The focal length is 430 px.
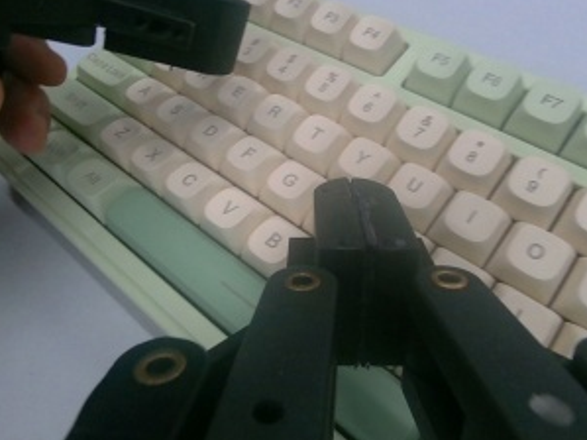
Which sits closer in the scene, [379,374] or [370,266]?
[370,266]

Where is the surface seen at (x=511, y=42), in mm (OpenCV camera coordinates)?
(105, -85, 197)

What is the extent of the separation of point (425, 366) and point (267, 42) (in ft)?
0.448

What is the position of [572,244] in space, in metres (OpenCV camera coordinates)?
(0.076, 0.007, 0.111)

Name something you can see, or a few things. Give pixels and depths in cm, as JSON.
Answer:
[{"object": "keyboard", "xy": [533, 105], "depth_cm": 12.6}]

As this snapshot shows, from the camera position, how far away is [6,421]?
141 mm

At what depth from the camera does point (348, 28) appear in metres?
0.160

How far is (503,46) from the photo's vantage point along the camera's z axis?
19.7 centimetres

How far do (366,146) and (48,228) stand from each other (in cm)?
13.2

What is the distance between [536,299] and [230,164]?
9.9 cm

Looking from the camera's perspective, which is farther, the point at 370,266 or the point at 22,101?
the point at 22,101

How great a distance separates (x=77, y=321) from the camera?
155mm

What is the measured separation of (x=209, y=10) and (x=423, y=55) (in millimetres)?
72

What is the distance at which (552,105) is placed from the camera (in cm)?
12.4

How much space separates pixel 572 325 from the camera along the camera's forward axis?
0.100m

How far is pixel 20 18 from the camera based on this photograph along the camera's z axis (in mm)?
100

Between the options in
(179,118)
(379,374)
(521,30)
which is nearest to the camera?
(379,374)

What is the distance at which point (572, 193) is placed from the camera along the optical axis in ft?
0.386
